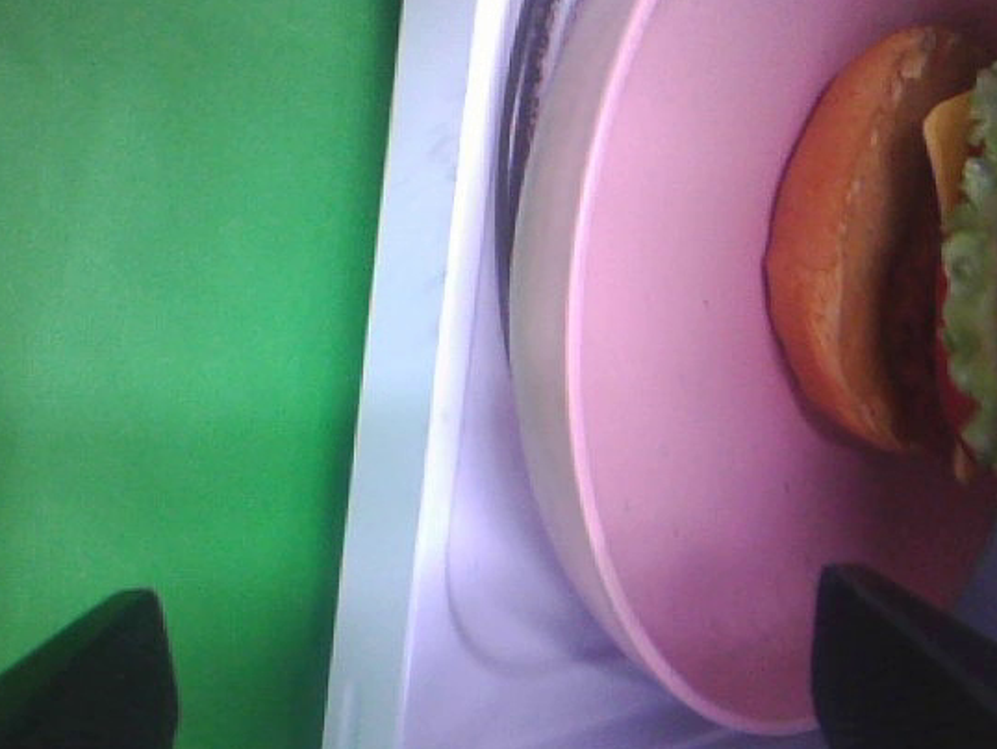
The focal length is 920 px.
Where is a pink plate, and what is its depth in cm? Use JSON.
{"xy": [695, 499], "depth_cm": 22.0}
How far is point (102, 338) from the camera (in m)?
0.173
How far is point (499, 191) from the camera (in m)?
0.180
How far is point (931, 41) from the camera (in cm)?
21.9
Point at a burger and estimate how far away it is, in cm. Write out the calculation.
Position in the image: (918, 258)
Endpoints: (918, 26), (918, 449)
Size in pixels = 449 - 26 = 423 px
Real size: about 10.2 cm
Depth = focal length * real size / size in pixels = 920 * 10.2 / 423 = 22.2 cm
